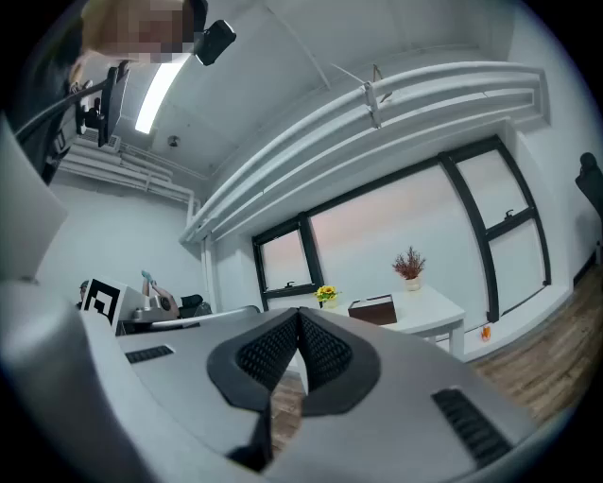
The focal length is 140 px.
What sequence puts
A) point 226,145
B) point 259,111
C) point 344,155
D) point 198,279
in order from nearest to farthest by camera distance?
point 344,155, point 259,111, point 226,145, point 198,279

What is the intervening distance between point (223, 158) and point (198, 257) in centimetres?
188.8

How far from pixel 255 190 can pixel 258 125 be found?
132.3cm

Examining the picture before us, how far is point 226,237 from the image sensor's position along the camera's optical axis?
2.170 meters

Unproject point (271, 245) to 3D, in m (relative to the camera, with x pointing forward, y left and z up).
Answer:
(2.026, 0.427, -0.055)

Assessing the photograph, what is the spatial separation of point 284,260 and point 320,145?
4.572 feet

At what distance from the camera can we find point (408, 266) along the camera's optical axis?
79.7 cm

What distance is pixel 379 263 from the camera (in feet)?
4.278

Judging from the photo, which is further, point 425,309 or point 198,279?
point 198,279

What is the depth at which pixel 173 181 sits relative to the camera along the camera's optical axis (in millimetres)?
2005

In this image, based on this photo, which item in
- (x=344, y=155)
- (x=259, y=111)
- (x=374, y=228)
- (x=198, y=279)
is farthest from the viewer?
(x=198, y=279)

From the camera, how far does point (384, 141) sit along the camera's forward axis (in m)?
1.042

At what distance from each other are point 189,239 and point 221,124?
198.7cm

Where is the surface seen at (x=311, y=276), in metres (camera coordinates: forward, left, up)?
(1.579, -0.111, -0.393)

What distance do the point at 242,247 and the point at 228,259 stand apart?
1.202 feet

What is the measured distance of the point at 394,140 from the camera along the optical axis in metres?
1.000

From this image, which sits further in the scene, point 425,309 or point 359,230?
point 359,230

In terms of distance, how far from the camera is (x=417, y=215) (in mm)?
1143

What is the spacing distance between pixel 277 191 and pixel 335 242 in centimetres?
88.9

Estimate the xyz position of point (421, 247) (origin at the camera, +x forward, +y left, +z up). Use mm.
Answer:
(1107, -1114, -55)

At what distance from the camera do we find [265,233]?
206.7 centimetres

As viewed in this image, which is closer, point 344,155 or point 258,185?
point 344,155

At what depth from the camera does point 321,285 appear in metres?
1.513
